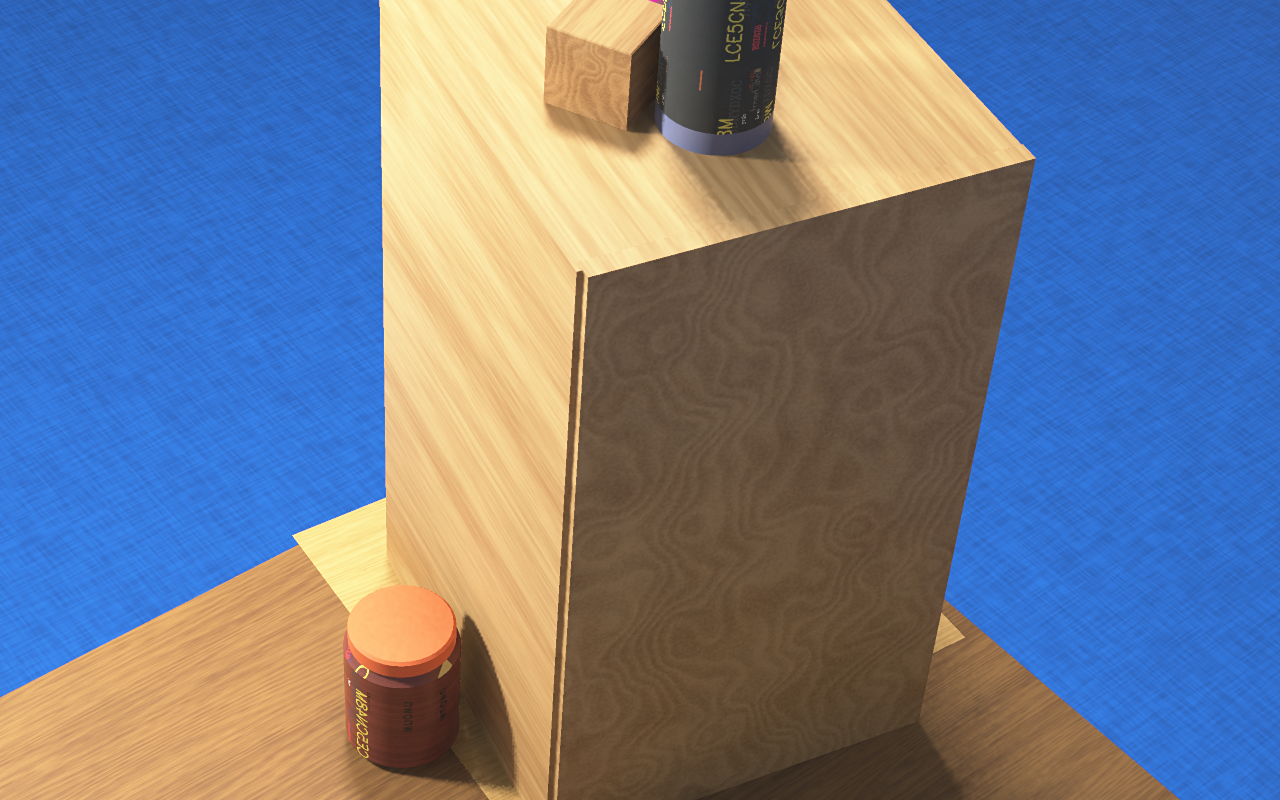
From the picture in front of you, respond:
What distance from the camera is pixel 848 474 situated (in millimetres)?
1553

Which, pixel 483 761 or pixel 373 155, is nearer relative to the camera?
pixel 483 761

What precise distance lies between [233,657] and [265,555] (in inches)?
49.87

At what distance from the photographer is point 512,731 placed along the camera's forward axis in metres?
1.680

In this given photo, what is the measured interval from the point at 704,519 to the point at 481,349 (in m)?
0.168

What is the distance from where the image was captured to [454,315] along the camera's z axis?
5.109ft

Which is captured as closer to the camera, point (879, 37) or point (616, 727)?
point (879, 37)

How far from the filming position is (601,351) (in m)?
1.381

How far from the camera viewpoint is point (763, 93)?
55.39 inches

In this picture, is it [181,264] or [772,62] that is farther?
[181,264]

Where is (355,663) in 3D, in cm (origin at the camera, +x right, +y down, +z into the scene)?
(-18.6, 17.3, 166.4)

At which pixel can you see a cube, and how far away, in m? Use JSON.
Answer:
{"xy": [604, 59], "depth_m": 1.409}

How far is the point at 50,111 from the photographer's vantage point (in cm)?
364.6

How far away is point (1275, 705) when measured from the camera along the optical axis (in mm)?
2959

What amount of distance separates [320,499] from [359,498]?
0.047 meters

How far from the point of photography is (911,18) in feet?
12.954

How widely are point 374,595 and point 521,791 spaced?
0.164 m

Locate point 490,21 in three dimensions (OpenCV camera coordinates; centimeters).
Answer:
(-8.9, -22.4, 150.6)
